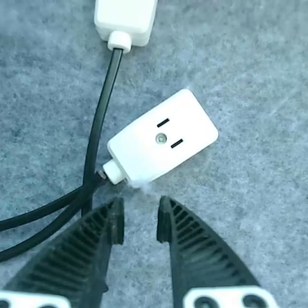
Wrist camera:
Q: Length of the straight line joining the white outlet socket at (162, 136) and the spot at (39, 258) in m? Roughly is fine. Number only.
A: 0.07
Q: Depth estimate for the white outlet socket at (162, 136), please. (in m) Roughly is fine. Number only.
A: 0.14
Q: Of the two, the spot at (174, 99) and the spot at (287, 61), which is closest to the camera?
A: spot at (174, 99)
